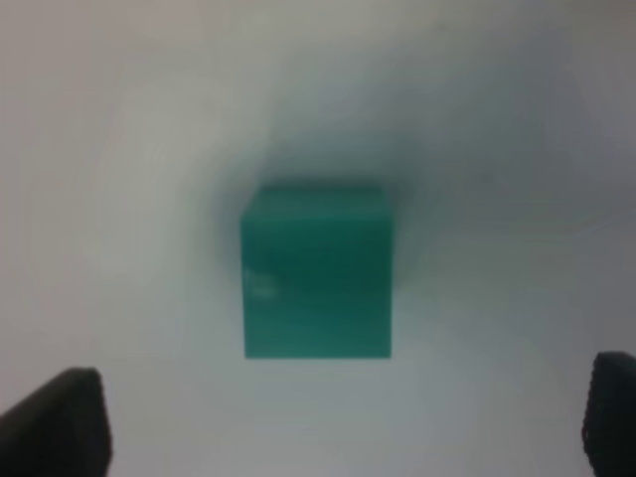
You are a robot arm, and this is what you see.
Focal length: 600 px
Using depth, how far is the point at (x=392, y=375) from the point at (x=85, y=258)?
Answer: about 4.6 in
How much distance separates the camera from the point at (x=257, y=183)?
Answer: about 7.9 in
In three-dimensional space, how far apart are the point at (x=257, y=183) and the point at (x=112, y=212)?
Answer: about 2.0 in
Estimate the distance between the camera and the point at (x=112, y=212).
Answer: about 8.1 in
